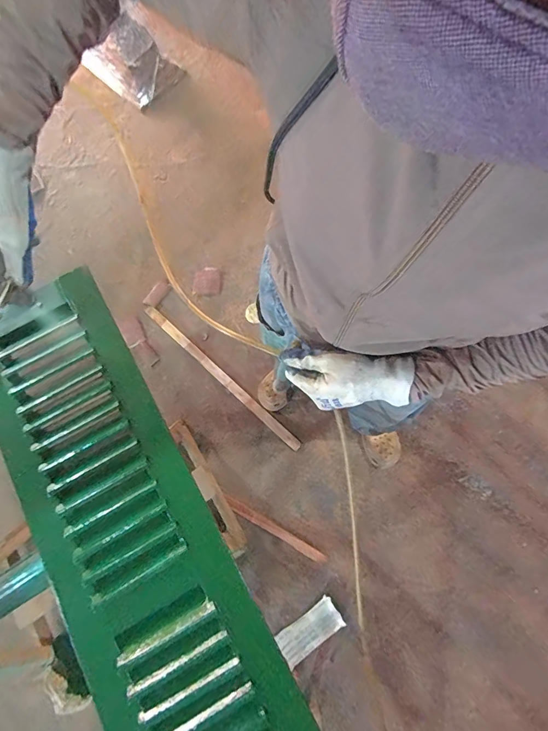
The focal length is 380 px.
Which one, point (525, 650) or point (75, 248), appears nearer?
point (525, 650)

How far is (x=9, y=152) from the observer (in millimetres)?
309

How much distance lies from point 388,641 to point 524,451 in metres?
0.76

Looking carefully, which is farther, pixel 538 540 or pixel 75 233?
pixel 75 233

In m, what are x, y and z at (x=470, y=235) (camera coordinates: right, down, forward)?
(0.113, -0.075, 0.219)

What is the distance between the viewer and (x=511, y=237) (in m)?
0.21

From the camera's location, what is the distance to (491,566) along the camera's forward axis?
1215 mm

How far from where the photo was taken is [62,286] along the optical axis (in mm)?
742

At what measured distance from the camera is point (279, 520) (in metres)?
1.24

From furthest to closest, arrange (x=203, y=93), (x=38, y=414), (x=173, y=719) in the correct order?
1. (x=203, y=93)
2. (x=38, y=414)
3. (x=173, y=719)

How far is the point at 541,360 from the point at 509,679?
127.8 cm

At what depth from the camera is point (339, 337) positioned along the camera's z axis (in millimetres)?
399

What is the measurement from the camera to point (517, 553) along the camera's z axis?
4.010 feet

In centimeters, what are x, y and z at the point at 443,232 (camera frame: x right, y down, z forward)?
(9.8, -7.7, 21.9)

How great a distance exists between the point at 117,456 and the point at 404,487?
993mm

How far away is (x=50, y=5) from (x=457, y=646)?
1.59 m

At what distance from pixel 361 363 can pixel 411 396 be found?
2.67 inches

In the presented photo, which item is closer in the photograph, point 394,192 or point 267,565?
point 394,192

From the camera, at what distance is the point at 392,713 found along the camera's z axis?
1103mm

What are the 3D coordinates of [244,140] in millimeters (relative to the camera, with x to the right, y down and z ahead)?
(-134, -1032, 1737)

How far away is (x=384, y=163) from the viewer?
0.693 ft

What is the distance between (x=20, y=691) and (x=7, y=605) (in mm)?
941

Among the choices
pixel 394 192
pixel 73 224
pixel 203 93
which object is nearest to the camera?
pixel 394 192
